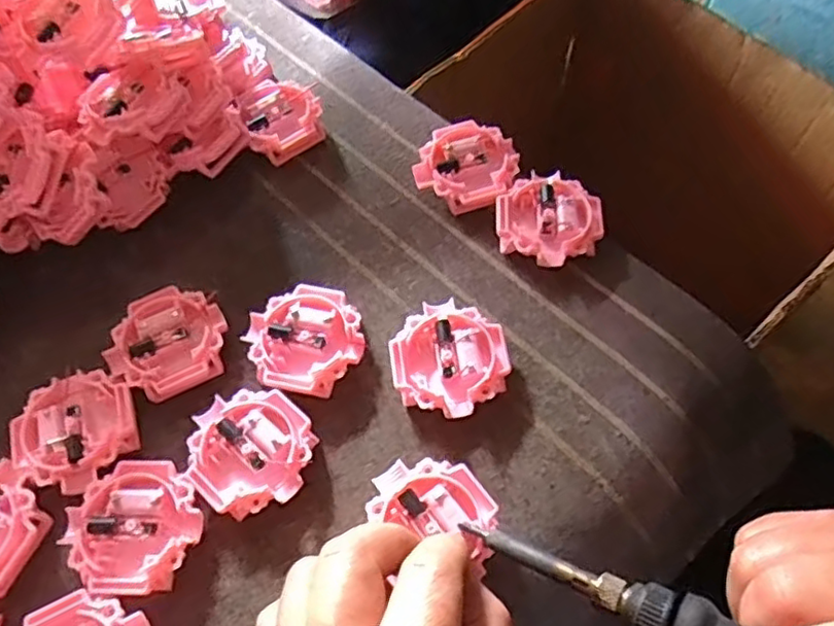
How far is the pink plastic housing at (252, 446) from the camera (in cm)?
28.7
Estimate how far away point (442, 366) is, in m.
0.296
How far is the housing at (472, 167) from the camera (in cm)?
35.7
